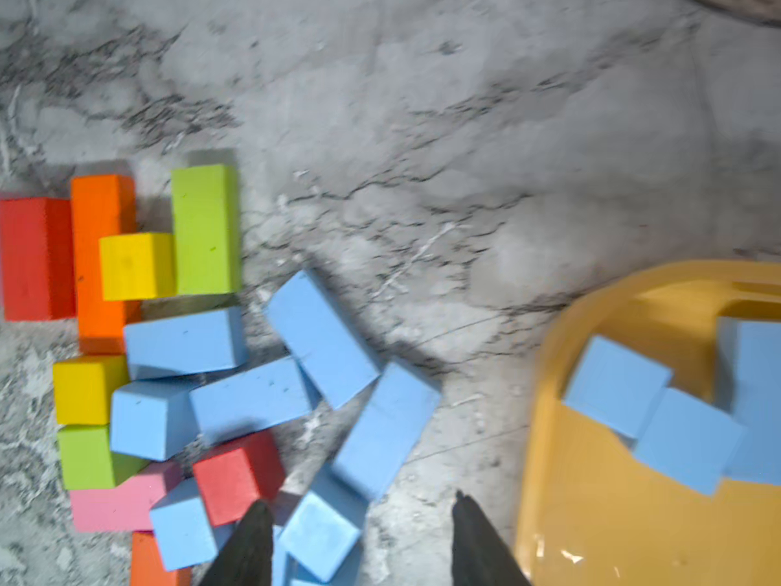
**To stop the yellow block seen at column 88, row 379 from being pushed sideways into the blue block seen at column 338, row 360, which side of the yellow block seen at column 88, row 379 should a stopper go on, right or left, as the camera sees it?**
right

**If an outpainting tool extended the scene outward past the blue block seen at column 338, row 360, away from the blue cube seen at column 619, row 382, which border would grow, right or left?**
left

**Suppose the yellow block seen at column 88, row 379 is rotated so it points at the blue cube seen at column 619, row 382. Does it then point right or left in the camera's view?**
right

